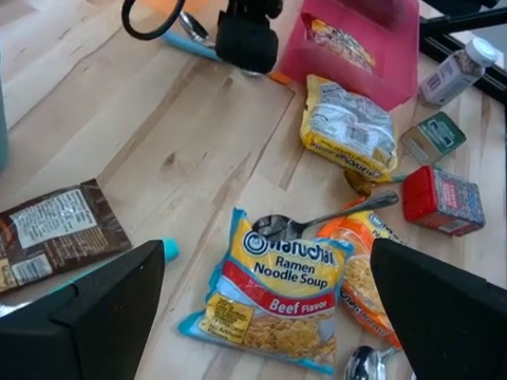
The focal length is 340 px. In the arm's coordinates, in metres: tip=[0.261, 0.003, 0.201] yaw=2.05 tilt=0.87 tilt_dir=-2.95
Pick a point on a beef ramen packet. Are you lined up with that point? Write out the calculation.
Beef ramen packet: at (278, 290)
Where the gripper would land if it went straight down: (172, 324)
Error right in the picture ≈ 0.076 m
Error up in the picture ≈ 0.023 m
Picture right, in the arm's axes = (cos(yaw), sin(yaw)) = (cos(2.05), sin(2.05)) = (-0.461, 0.887)
Picture up, in the arm's axes = (-sin(yaw), cos(yaw)) = (-0.887, -0.461)
Move = error right × picture right + error up × picture up = 0.076 × (-0.461, 0.887) + 0.023 × (-0.887, -0.461) = (-0.055, 0.057) m
Goal = tip + move = (0.261, 0.003) + (-0.055, 0.057) = (0.206, 0.060) m
Length of the move = √((-0.055)² + 0.057²) = 0.079 m
Lined up (within 0.02 m)? 0.079 ≥ 0.02, so no
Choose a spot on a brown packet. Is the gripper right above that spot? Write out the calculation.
Brown packet: at (36, 238)
Where the gripper would land if it went straight down: (172, 324)
Error right in the picture ≈ -0.117 m
Error up in the picture ≈ 0.061 m
Picture right, in the arm's axes = (cos(yaw), sin(yaw)) = (cos(2.05), sin(2.05)) = (-0.461, 0.887)
Picture up, in the arm's axes = (-sin(yaw), cos(yaw)) = (-0.887, -0.461)
Move = error right × picture right + error up × picture up = -0.117 × (-0.461, 0.887) + 0.061 × (-0.887, -0.461) = (0.000, -0.132) m
Goal = tip + move = (0.261, 0.003) + (0.000, -0.132) = (0.261, -0.129) m
Length of the move = √(0.000² + (-0.132)²) = 0.132 m
Lined up (within 0.02 m)? 0.132 ≥ 0.02, so no
